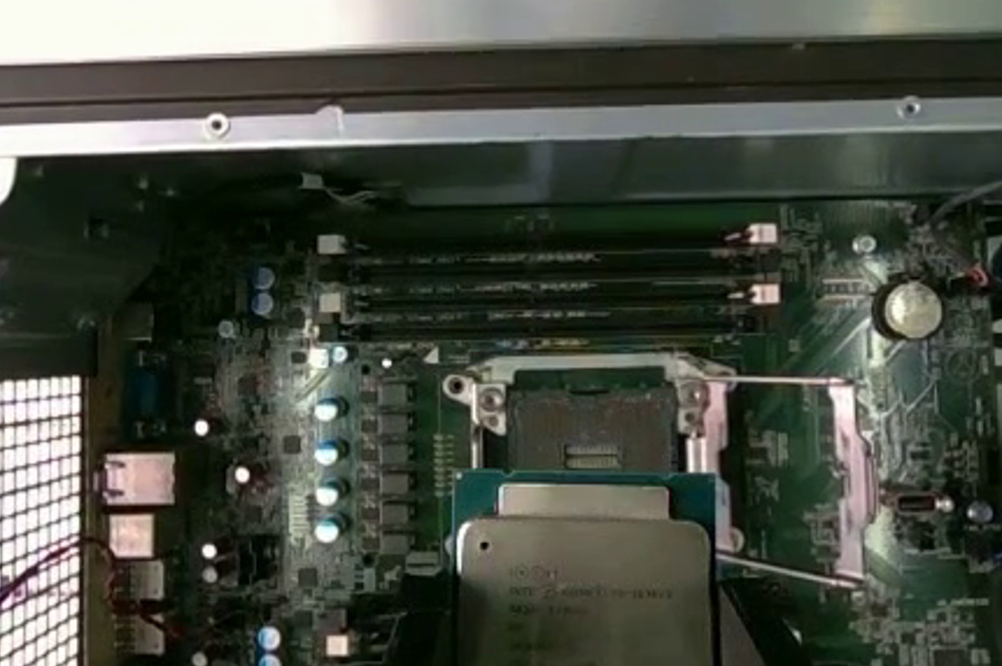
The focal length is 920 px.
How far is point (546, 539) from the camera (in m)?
0.157
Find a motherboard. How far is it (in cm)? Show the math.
Pixel: (348, 359)
Edge pixels: (108, 454), (996, 457)
Apparent size = sqrt((996 - 108)^2 + (457 - 454)^2) = 888 px
True size: about 30.2 cm
Distance = focal length * true size / apparent size = 920 * 30.2 / 888 = 31.3 cm
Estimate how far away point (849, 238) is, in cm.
32.9
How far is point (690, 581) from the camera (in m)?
0.154
